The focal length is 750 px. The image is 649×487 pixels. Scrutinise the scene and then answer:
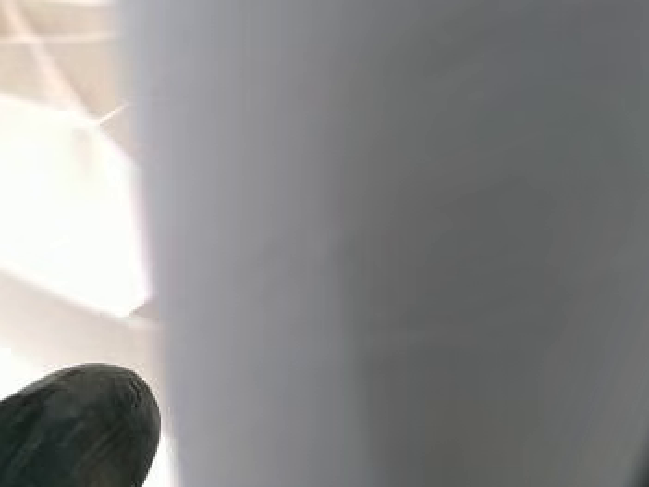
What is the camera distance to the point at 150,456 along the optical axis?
86 millimetres

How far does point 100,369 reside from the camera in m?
0.09

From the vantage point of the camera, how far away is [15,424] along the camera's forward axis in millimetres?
69

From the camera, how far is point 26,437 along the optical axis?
67 mm
